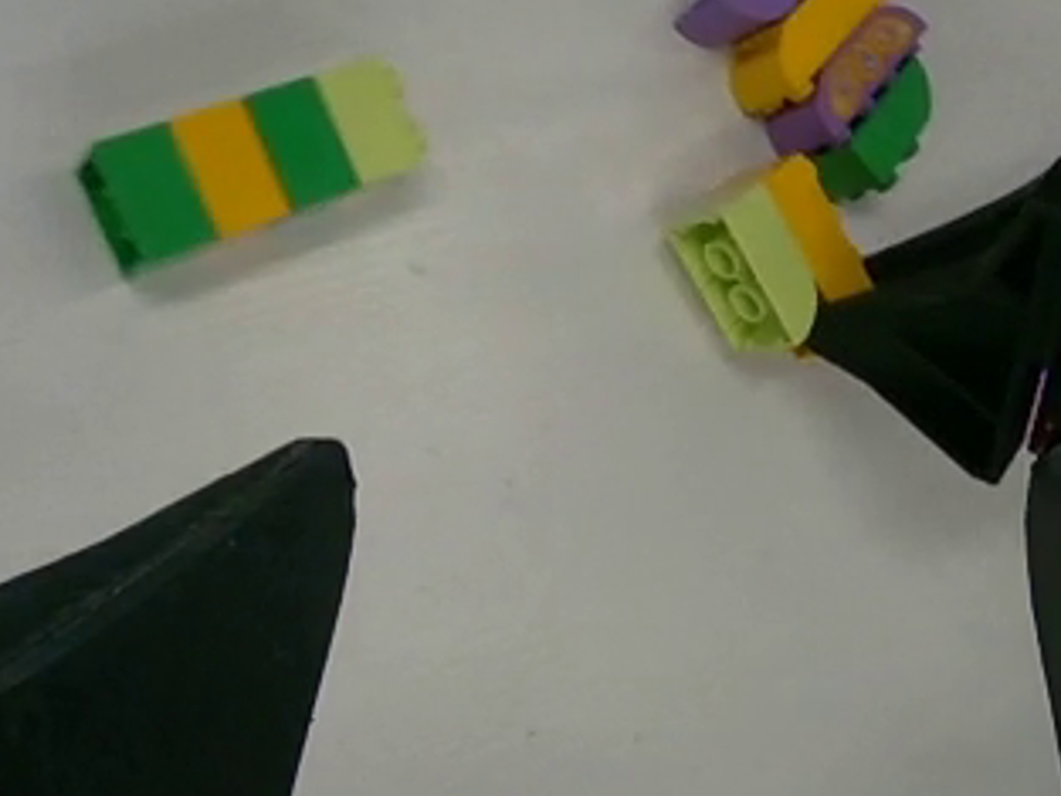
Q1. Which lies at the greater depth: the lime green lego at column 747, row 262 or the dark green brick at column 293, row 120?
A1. My answer is the lime green lego.

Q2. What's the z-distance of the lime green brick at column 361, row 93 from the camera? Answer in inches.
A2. Around 13.7 in.

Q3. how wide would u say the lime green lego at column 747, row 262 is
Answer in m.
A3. I'd put it at 0.037 m.

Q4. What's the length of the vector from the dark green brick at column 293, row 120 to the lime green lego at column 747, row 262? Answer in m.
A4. About 0.143 m, straight-line.

